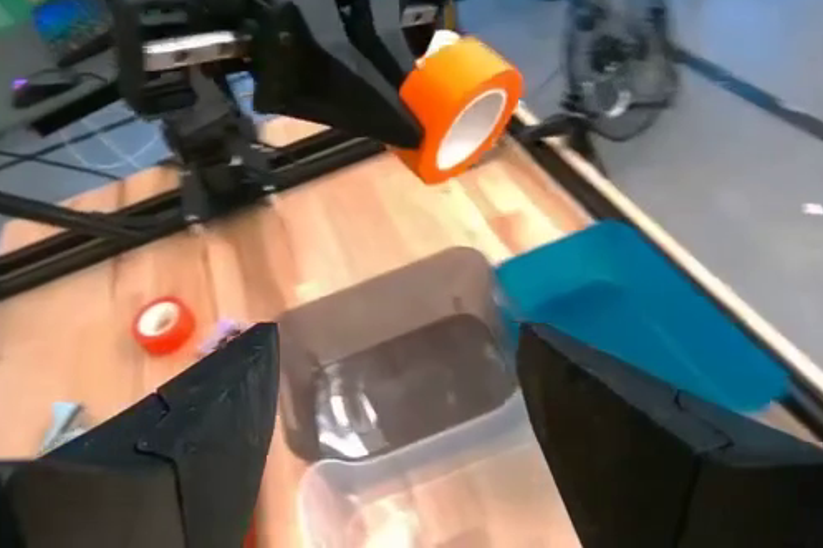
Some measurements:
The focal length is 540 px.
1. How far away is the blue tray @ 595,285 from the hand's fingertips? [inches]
From the fingertips, the distance to the blue tray @ 595,285 comes to 17.2in.
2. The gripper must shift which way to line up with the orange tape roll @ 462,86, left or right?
From the hand's current position, the orange tape roll @ 462,86 is to the right.
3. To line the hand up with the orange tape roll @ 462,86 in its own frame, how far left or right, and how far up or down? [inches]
The sideways and vertical offset from the gripper's axis to the orange tape roll @ 462,86 is 1.2in to the right and 1.7in up.
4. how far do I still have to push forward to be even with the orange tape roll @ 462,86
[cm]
The forward offset of the orange tape roll @ 462,86 from the gripper's fingertips along the gripper's pointing direction is 11.8cm.
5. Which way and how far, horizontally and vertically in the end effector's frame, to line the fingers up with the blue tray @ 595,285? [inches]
To center the blue tray @ 595,285 on the tool axis, the gripper moves 8.2in to the right and 5.8in down.
